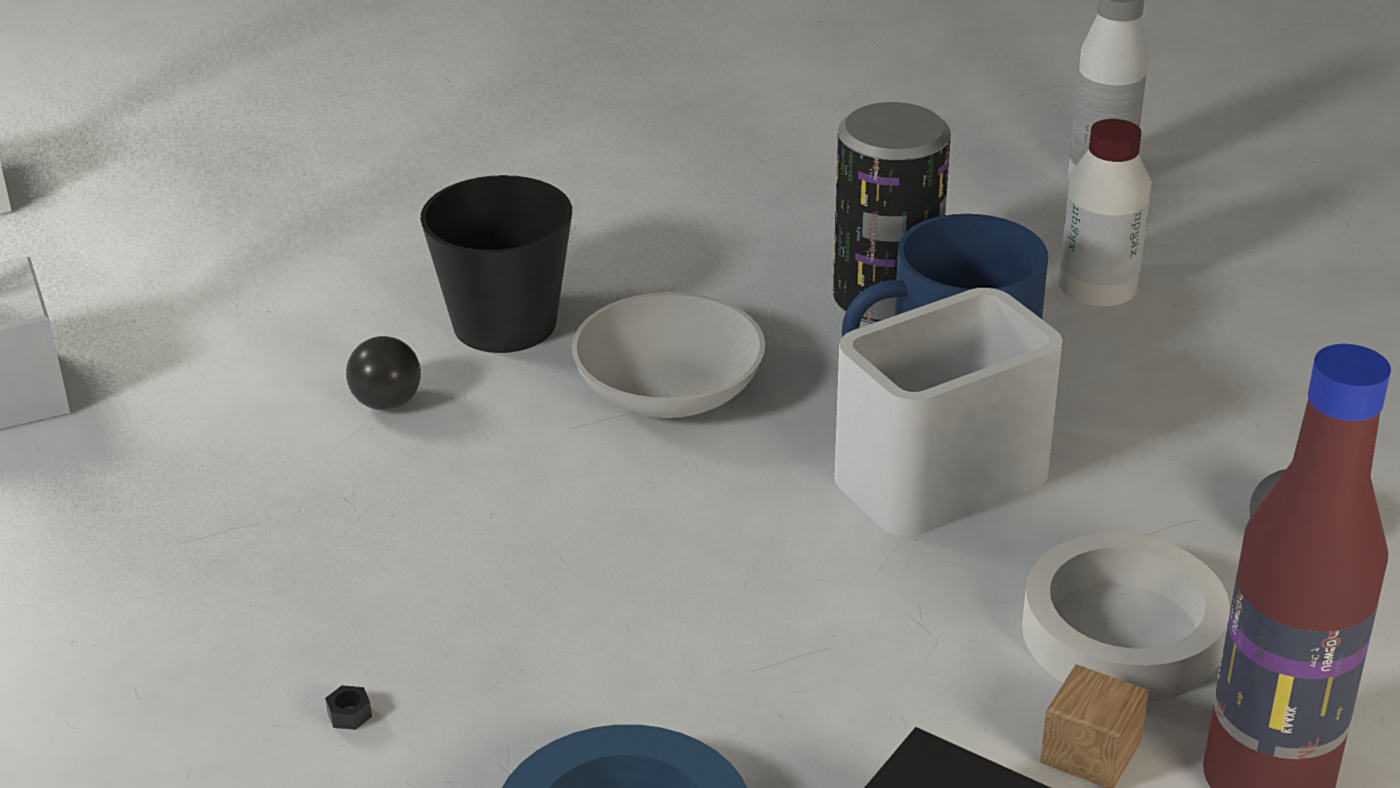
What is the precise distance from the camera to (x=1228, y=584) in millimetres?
1101

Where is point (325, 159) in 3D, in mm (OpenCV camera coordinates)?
(-258, -162, 1474)

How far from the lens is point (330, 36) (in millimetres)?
1631

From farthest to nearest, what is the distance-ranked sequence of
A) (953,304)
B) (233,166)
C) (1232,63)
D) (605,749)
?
(1232,63) > (233,166) > (953,304) > (605,749)

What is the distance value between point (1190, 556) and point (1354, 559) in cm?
19.9

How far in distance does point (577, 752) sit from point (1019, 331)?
13.80 inches

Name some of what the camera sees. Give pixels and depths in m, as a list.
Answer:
- bottle (1305, 593): 0.890 m
- ball (383, 373): 1.204 m

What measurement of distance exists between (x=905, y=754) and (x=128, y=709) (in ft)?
1.244

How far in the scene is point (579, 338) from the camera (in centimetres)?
123.8

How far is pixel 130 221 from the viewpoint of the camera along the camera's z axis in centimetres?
140.9

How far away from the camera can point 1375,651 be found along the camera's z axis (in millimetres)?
1059

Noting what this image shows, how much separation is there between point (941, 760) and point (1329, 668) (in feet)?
0.559

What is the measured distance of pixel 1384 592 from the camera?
1.095 meters

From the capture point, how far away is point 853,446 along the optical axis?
1.140 metres

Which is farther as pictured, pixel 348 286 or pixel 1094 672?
pixel 348 286

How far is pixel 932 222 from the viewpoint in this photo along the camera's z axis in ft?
4.078

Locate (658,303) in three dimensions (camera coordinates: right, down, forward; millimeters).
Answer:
(-25, -54, 1274)

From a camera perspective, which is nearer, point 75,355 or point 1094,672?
point 1094,672
